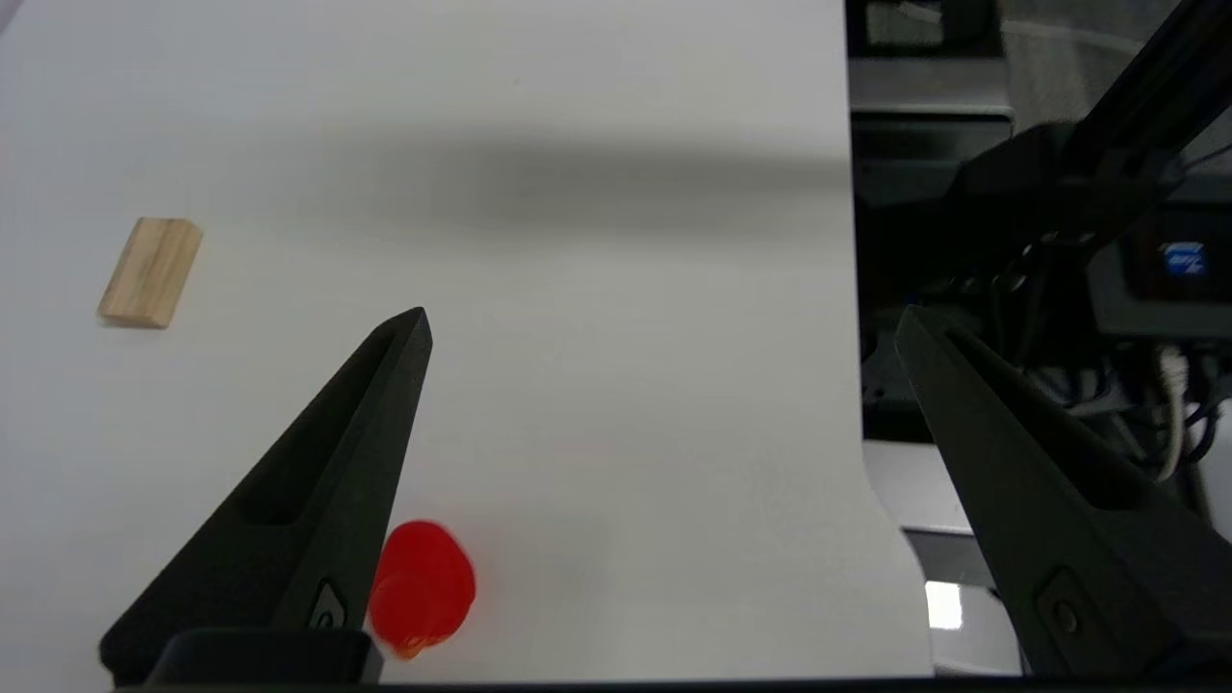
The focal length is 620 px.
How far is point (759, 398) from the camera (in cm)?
28.9
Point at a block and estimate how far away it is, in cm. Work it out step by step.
Position in the image: (139, 301)
Endpoints: (129, 326), (170, 219)
Size in the image = √((170 - 129)² + (326 - 219)²) = 115 px
Actual size ≈ 6.2 cm
Depth = focal length × actual size / size in the image = 620 × 6.2 / 115 = 33.4 cm
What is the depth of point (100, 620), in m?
0.281
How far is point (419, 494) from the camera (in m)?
0.287
